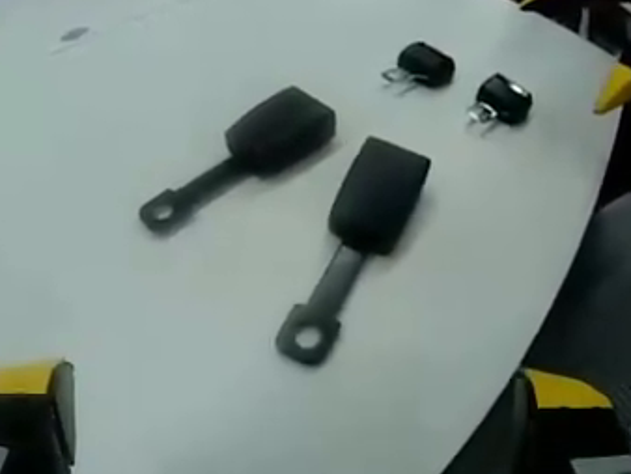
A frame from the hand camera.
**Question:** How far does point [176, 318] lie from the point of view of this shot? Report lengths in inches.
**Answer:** It's roughly 8.4 inches from the lens.

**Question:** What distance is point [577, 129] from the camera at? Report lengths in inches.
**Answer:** Around 14.2 inches.

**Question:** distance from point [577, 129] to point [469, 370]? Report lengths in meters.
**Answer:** Around 0.317 meters, point to point.

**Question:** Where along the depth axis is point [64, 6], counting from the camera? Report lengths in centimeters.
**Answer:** About 46.8 centimeters from the camera.

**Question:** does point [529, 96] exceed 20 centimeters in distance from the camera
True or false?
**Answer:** True.

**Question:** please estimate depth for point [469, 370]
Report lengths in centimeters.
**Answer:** The depth is 20.8 centimeters.

